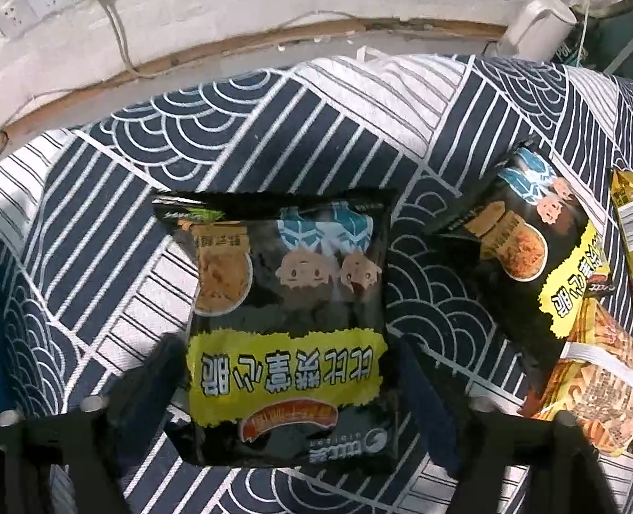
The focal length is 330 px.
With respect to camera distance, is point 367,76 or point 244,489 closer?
point 244,489

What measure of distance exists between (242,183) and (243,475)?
12.1 cm

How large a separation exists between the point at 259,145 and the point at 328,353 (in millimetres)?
87

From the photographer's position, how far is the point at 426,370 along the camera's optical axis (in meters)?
0.089

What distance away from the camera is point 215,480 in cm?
10.6

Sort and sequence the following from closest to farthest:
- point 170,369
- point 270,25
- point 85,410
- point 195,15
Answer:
point 85,410 → point 170,369 → point 195,15 → point 270,25

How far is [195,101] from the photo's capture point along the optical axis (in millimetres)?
128

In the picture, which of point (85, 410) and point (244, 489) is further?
point (244, 489)

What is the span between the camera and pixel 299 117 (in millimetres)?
133

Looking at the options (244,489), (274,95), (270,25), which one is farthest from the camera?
(270,25)

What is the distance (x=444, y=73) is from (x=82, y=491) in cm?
21.3

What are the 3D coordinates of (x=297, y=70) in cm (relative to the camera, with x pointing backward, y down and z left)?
(-13.3, -8.6, 0.7)

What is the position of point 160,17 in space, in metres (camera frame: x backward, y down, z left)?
(-0.454, -0.467, 0.289)

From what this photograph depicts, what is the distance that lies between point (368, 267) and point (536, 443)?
0.243ft

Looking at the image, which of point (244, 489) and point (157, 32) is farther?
point (157, 32)

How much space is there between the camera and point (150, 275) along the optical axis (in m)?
0.119

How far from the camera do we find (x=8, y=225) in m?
0.119

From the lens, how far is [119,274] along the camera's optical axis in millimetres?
115

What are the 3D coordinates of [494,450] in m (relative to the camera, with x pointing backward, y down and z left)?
(-0.057, 0.044, -0.041)

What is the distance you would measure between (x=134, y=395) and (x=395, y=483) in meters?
0.119

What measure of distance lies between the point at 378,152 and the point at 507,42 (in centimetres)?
75.1

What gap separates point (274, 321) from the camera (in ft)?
0.306

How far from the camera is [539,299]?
11.0 centimetres
